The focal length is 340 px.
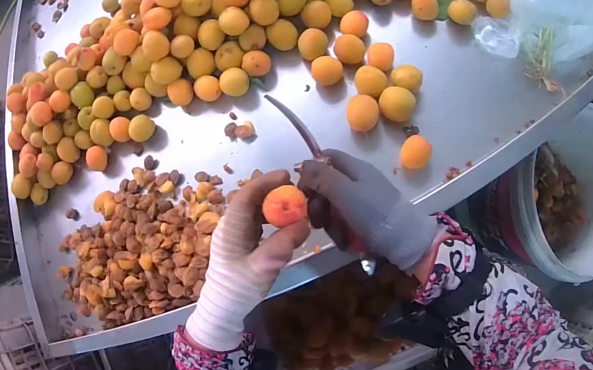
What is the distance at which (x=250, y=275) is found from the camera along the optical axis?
27.0 centimetres

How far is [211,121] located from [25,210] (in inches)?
16.52

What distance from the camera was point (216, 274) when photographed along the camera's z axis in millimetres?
275

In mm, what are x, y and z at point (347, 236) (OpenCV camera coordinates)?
(48, 49, 313)

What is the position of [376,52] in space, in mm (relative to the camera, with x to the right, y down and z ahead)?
(113, -180, 427)

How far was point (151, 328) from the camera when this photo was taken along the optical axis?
1.270 feet

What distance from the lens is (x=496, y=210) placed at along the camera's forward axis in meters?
0.588

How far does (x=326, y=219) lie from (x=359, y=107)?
17.4 centimetres

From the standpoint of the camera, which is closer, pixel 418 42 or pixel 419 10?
pixel 419 10

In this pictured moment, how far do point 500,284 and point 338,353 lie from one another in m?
0.382

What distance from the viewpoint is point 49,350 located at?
1.352ft

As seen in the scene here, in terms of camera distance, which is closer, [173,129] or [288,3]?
[288,3]

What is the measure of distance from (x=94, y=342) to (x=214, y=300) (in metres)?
0.293

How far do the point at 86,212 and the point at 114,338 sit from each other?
231 millimetres

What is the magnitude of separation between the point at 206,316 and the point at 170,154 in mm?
291

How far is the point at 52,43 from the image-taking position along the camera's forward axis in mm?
615

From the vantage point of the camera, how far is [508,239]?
54.5 cm

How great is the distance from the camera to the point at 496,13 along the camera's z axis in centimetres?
41.1

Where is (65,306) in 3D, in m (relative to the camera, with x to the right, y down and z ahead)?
(-0.402, 0.234, 0.469)

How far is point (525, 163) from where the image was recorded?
1.426ft

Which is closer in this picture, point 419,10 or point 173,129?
point 419,10
